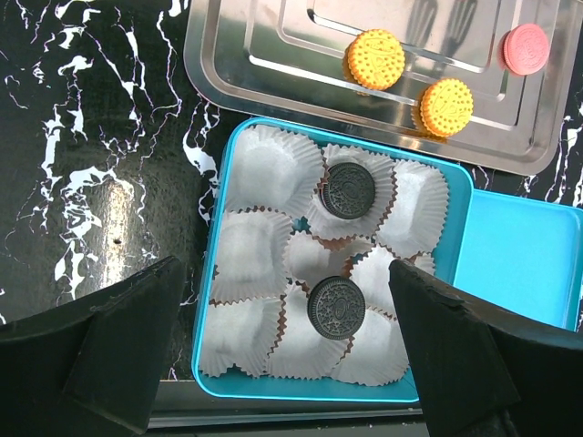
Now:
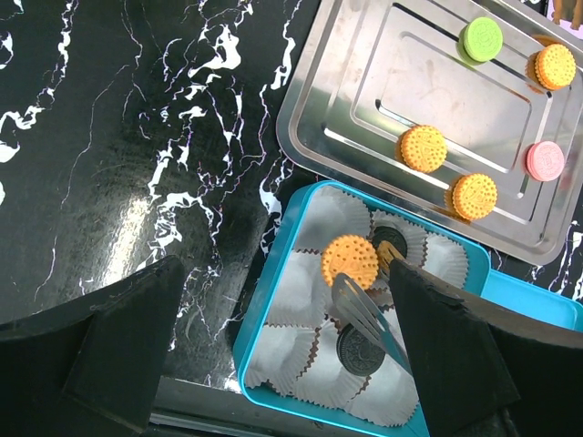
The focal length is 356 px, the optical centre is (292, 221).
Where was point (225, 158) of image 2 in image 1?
[132, 116]
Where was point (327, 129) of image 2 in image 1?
[252, 56]
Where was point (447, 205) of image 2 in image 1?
[416, 124]
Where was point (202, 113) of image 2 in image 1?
[88, 63]
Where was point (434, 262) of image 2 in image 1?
[409, 194]
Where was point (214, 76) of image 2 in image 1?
[91, 12]
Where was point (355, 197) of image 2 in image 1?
[298, 133]
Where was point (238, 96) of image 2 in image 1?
[129, 33]
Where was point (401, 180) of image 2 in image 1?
[355, 104]
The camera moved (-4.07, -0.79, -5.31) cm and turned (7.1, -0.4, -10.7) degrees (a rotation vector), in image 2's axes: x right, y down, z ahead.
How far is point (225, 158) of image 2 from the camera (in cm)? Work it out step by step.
In image 1: (132, 116)
Lens distortion: small
Corrected for the turn = (132, 116) rotated by (-7.1, 0.4, 10.7) degrees = (158, 136)
Shift in x = 158 - 225 = -67 px
Pixels from centre = 158 - 292 = -134 px
Depth = (focal length · move right - pixels from centre · move ahead) / shift = (356 · (-4.07) - (-134) · (-5.31)) / (-67) = (-1448.92 - 711.54) / (-67) = -2160.46 / (-67) = 32.2 cm
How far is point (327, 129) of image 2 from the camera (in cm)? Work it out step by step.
In image 1: (252, 56)
Lens distortion: small
Corrected for the turn = (252, 56) rotated by (-7.1, 0.4, 10.7) degrees = (282, 103)
Shift in x = 282 - 327 = -45 px
Pixels from centre = 282 - 292 = -10 px
Depth = (focal length · move right - pixels from centre · move ahead) / shift = (356 · (-4.07) - (-10) · (-5.31)) / (-45) = (-1448.92 - 53.1) / (-45) = -1502.02 / (-45) = 33.4 cm
